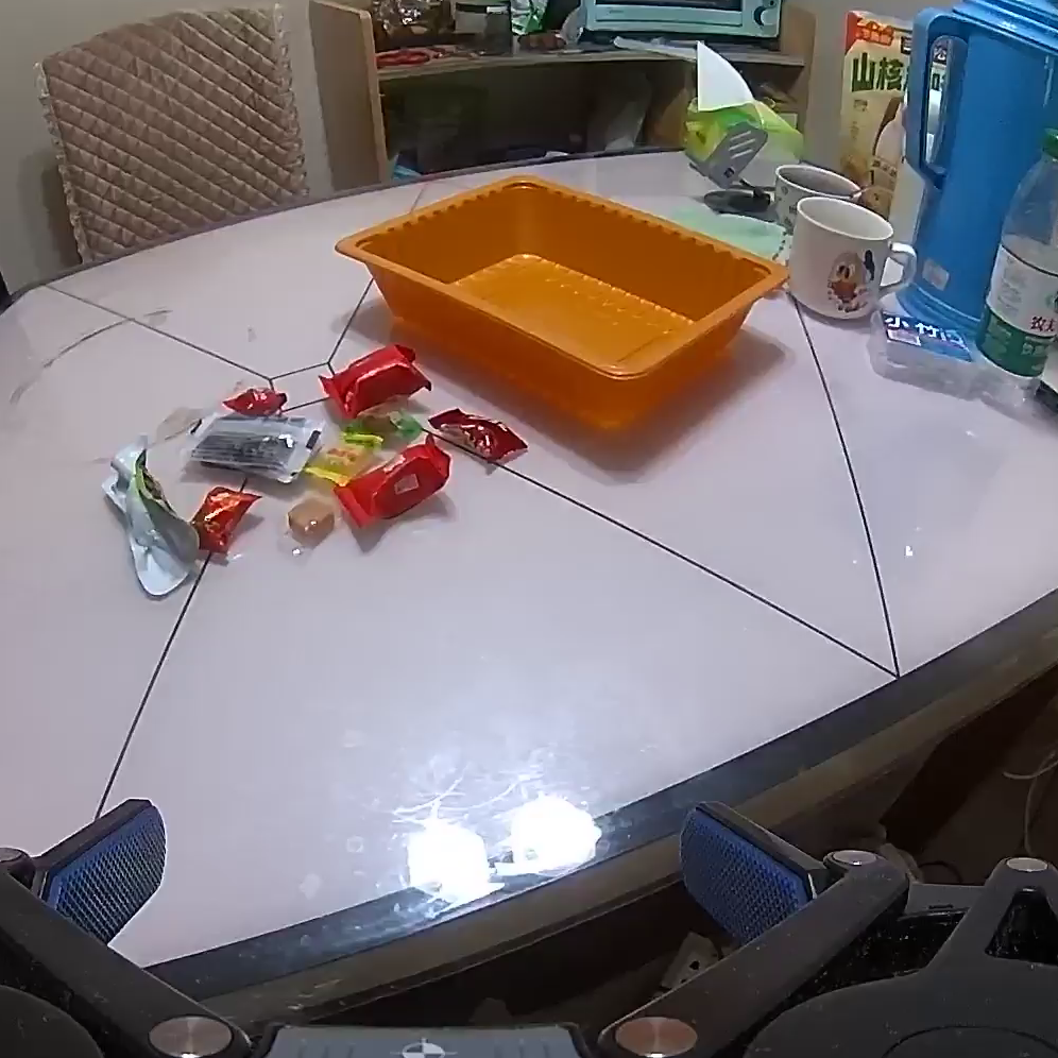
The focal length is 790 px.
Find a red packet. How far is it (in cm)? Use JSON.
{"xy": [391, 490], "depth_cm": 43.4}
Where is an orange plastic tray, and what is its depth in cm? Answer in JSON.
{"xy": [597, 307], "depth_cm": 58.5}
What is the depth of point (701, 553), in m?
0.418
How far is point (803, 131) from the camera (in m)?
1.267
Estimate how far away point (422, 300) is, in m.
0.532
